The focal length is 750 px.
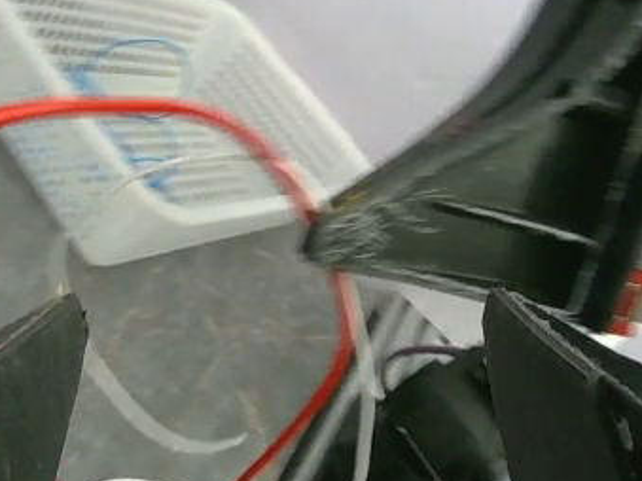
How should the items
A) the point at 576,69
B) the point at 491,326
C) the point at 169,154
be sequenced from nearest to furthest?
the point at 491,326
the point at 576,69
the point at 169,154

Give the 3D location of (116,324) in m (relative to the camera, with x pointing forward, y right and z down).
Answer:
(0.515, -0.143, 0.059)

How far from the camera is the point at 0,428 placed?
10.3cm

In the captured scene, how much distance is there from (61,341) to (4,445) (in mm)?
28

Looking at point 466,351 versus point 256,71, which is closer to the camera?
point 466,351

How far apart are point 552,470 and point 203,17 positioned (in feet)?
2.345

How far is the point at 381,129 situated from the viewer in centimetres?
79.4

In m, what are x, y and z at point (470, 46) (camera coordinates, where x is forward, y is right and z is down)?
(0.739, 0.148, -0.193)

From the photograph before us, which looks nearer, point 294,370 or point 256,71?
point 294,370

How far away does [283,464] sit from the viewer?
0.542m

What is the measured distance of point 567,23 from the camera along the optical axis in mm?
221

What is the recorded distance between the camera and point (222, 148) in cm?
78.1

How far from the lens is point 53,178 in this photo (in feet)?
1.696

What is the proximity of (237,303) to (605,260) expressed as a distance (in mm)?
444

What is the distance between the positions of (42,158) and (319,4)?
14.57 inches

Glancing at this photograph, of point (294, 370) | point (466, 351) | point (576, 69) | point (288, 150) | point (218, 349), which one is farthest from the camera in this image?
point (288, 150)

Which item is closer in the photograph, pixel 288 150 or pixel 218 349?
pixel 218 349

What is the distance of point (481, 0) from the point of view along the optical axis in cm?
72.2

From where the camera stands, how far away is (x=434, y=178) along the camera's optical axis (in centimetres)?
20.3

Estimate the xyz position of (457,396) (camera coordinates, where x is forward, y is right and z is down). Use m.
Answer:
(0.488, 0.088, 0.101)

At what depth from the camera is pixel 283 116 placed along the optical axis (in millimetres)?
766

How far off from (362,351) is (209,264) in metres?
0.176

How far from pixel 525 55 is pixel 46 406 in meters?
0.172
